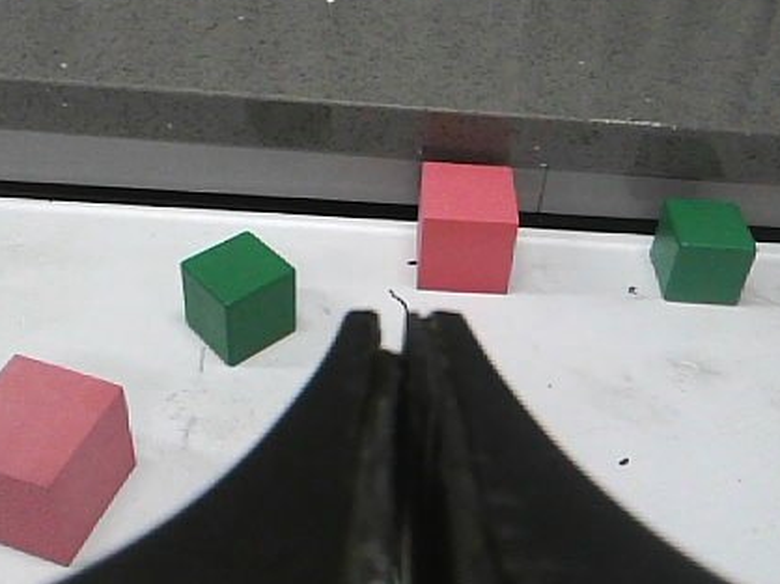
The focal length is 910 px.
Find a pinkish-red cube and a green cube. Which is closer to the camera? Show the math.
Pinkish-red cube: at (36, 458), depth ≈ 40.0 cm
Green cube: at (239, 286), depth ≈ 51.1 cm
Depths: 40.0 < 51.1
Closer to the camera: pinkish-red cube
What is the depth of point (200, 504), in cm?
7.2
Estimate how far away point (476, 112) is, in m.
0.594
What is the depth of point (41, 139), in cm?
61.8
